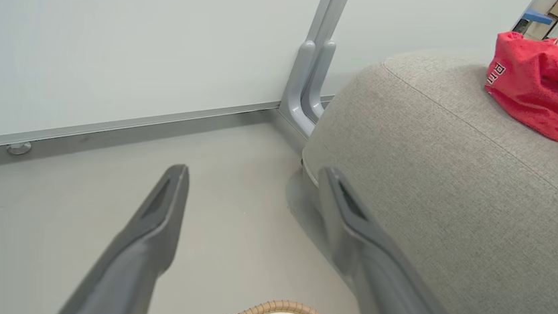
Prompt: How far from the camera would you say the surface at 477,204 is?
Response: About 386 millimetres.

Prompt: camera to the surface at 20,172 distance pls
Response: About 514 millimetres.

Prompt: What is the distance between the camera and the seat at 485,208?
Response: About 381 millimetres.

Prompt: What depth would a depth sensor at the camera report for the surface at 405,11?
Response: About 859 millimetres.

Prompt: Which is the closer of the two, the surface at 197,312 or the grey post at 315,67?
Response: The surface at 197,312.

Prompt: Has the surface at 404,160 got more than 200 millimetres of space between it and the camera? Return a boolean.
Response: True

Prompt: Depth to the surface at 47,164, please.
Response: About 544 millimetres.

